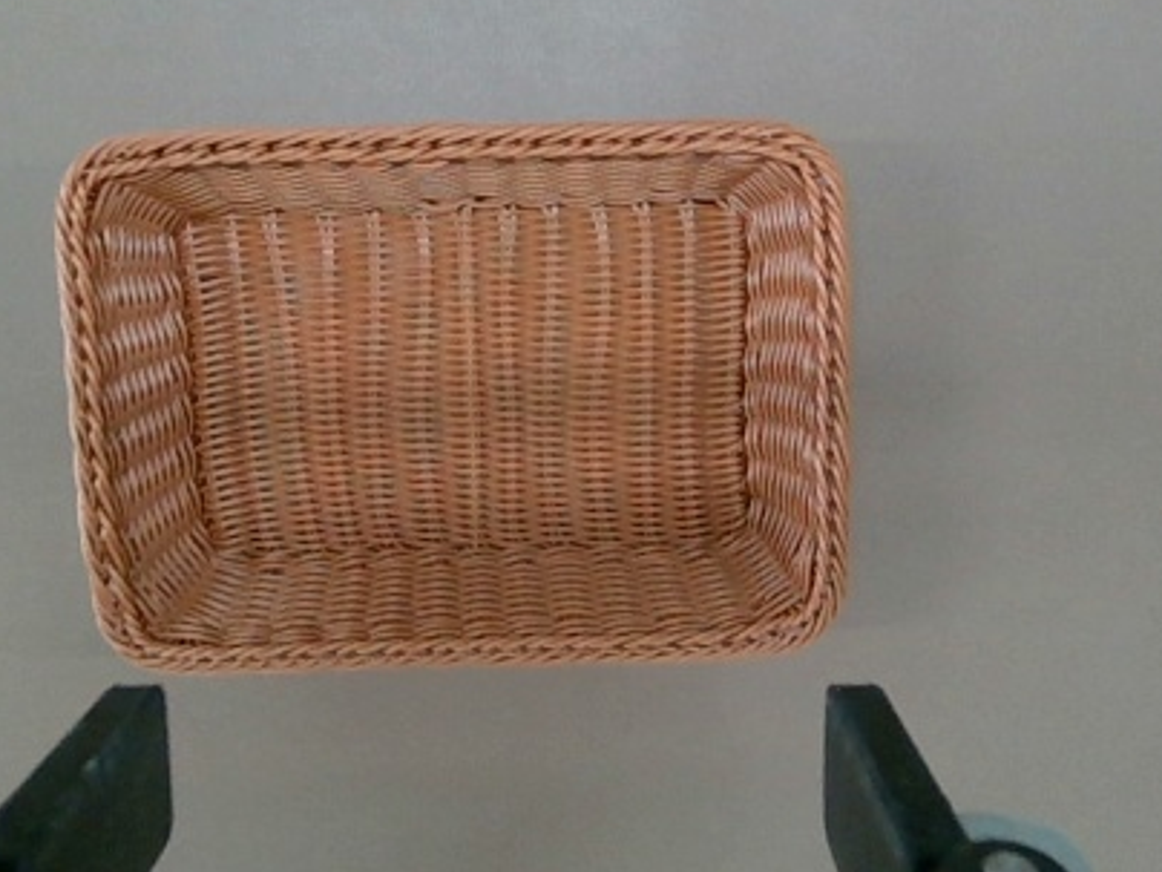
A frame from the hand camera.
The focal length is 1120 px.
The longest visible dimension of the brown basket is 13 inches.
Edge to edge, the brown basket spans 9 inches.
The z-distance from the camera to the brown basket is 22 inches.
